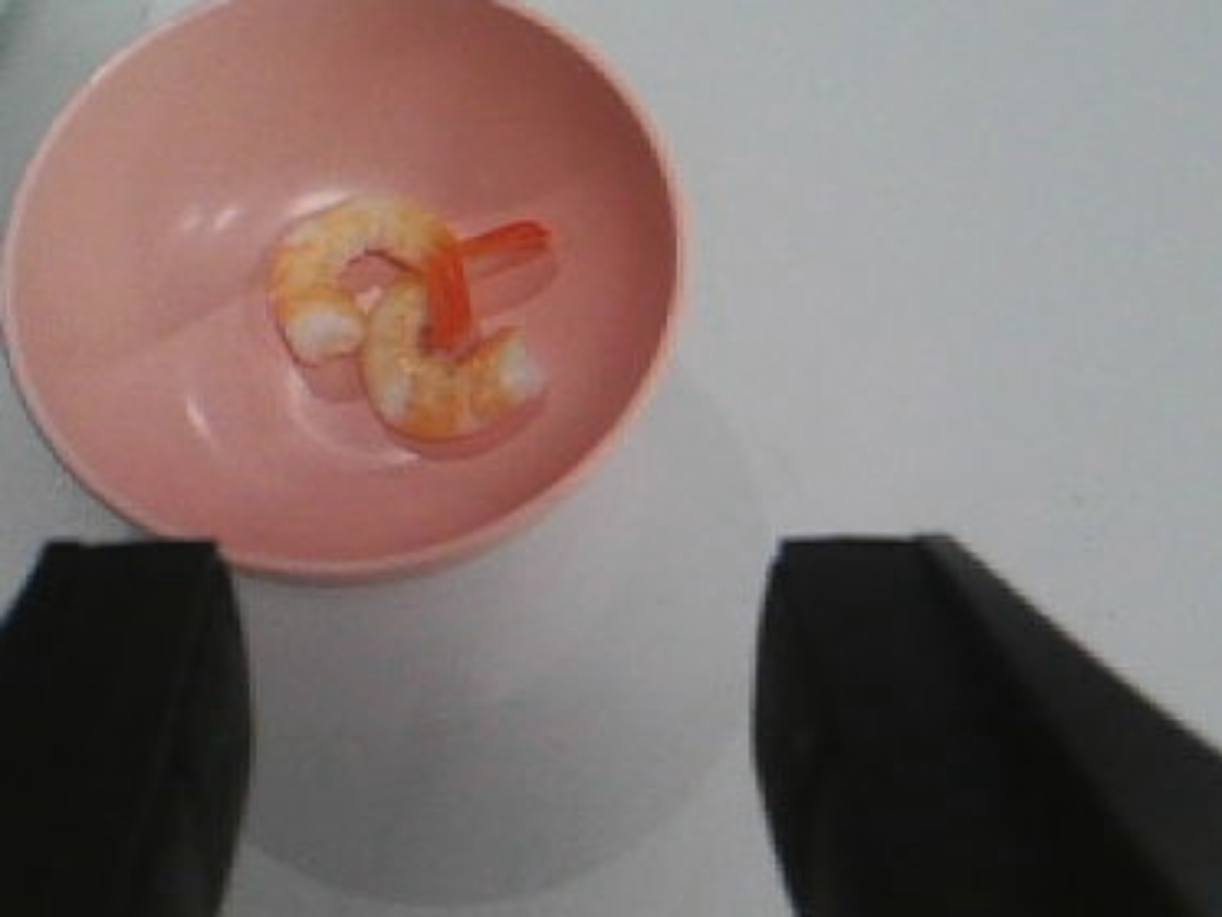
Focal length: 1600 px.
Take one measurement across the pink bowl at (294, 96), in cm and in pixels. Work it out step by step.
True span ≈ 13.4 cm
Edges: (4, 274), (678, 274)
Apparent span = 678 - 4 = 674 px
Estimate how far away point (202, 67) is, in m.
0.354
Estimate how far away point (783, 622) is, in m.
0.106
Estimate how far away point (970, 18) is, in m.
0.414
